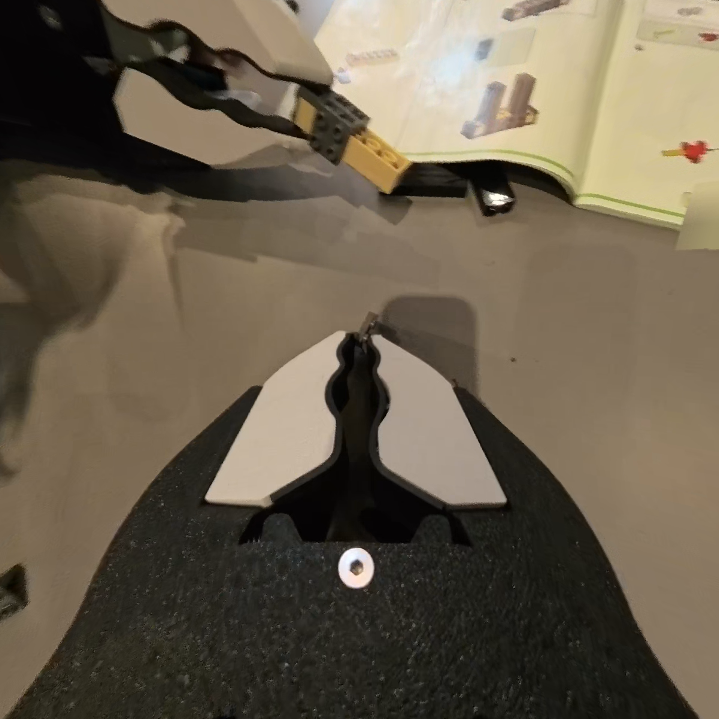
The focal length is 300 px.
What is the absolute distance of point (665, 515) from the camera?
0.125m

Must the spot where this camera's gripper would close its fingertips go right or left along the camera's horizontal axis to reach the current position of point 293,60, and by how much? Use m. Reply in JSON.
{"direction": "left", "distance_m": 0.024}

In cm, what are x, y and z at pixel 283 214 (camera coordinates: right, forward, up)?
(-4.5, 17.8, 8.6)

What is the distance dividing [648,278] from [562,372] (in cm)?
6.9

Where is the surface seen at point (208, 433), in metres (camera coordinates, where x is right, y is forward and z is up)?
(-0.039, 0.078, -0.019)

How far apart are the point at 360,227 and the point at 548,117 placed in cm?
11.5

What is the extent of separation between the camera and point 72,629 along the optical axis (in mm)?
46

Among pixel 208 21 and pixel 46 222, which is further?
pixel 46 222

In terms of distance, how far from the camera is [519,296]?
15.5 cm

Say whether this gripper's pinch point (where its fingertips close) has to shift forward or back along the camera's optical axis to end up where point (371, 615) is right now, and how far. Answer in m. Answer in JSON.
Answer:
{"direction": "back", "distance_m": 0.099}

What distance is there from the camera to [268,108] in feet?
0.656

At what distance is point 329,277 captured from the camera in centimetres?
16.6

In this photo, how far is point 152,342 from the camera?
0.534 ft

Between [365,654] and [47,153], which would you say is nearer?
[365,654]

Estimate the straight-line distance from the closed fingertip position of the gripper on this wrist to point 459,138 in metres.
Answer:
0.131

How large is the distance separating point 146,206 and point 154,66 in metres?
0.081

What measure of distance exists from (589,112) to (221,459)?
0.252 metres

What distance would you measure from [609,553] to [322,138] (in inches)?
8.13

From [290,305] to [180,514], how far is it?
119mm

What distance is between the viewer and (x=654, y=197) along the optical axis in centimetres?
16.0

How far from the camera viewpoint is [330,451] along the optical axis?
0.241 feet

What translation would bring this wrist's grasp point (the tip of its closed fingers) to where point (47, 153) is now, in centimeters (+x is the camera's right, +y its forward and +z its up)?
(-21.1, 6.0, 12.9)

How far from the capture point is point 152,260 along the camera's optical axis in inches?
6.94

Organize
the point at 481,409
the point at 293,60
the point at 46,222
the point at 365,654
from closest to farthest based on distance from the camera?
the point at 365,654
the point at 481,409
the point at 293,60
the point at 46,222

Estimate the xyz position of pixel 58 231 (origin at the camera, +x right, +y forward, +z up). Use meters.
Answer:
(-0.186, 0.186, 0.079)

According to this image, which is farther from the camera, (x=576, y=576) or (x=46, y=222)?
(x=46, y=222)

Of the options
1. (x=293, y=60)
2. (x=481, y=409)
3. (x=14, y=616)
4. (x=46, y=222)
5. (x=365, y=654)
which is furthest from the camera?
(x=46, y=222)
